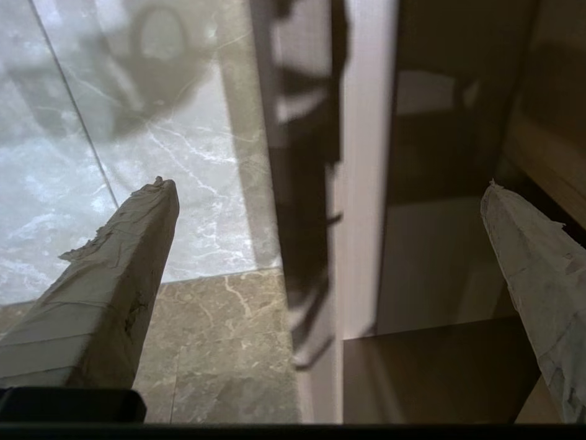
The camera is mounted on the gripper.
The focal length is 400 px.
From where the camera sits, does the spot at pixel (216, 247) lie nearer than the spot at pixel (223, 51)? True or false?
false

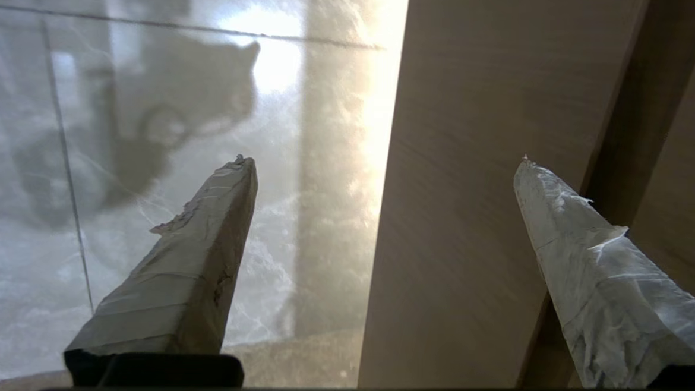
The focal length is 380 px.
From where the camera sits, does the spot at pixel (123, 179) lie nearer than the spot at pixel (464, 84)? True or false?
false

